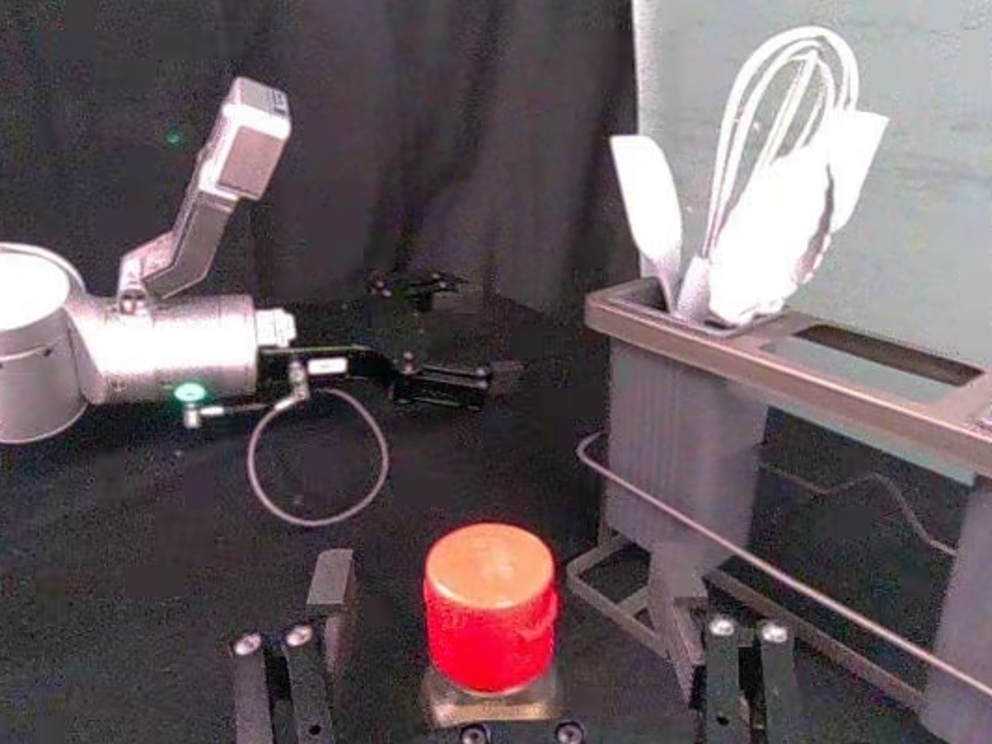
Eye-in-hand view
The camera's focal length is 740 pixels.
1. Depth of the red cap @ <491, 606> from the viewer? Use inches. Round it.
6
